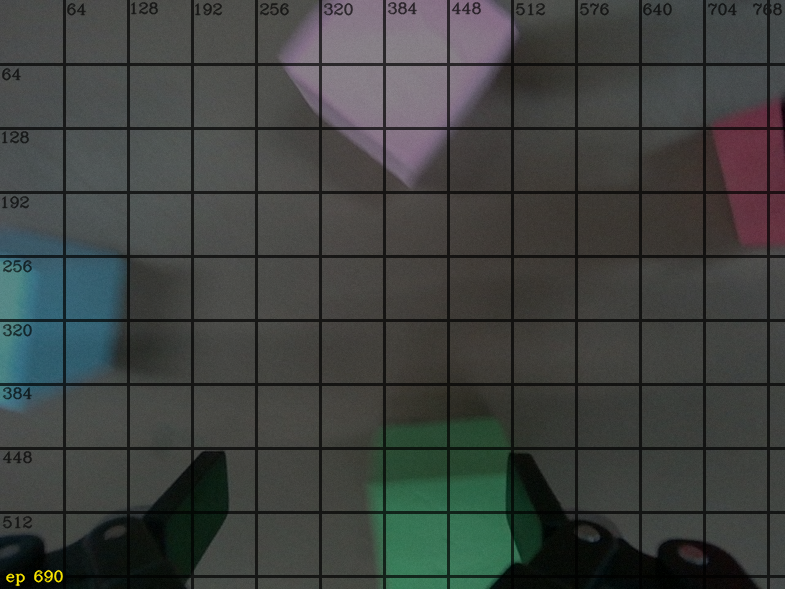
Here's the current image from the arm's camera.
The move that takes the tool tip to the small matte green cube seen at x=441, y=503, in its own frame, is 29 millimeters right, 22 millimeters down and 25 millimeters forward.
